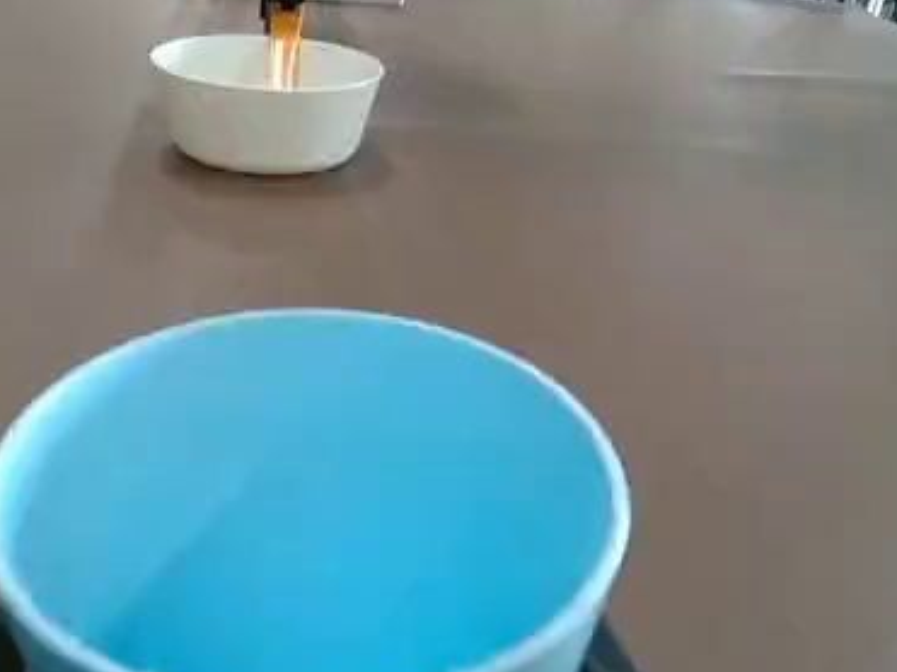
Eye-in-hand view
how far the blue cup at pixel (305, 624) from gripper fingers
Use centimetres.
0.2 centimetres
